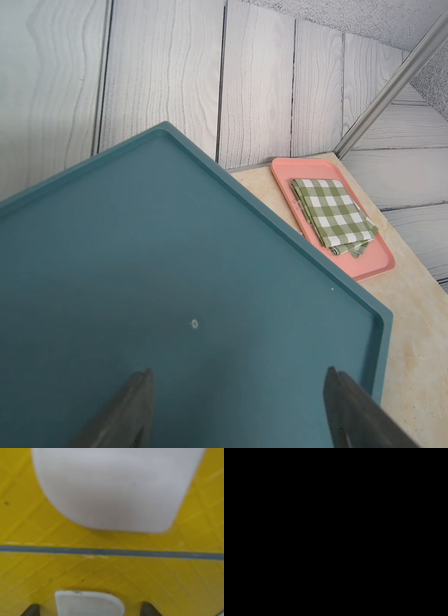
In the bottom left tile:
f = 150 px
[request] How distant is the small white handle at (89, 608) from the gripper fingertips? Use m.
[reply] around 0.007 metres
